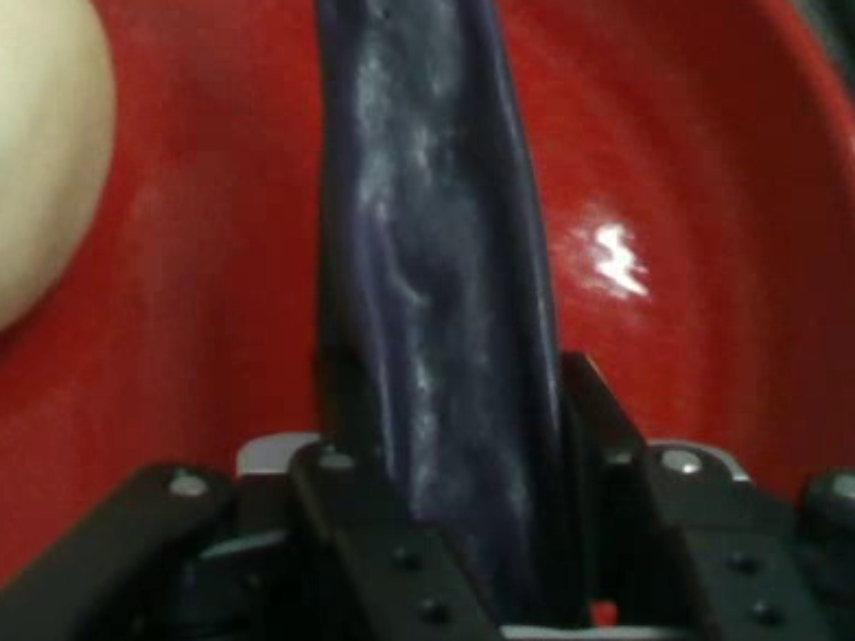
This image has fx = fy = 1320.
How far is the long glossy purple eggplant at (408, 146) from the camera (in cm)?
17.6
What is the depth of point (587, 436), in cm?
15.2
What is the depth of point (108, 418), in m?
0.27
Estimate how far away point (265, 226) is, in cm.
27.7
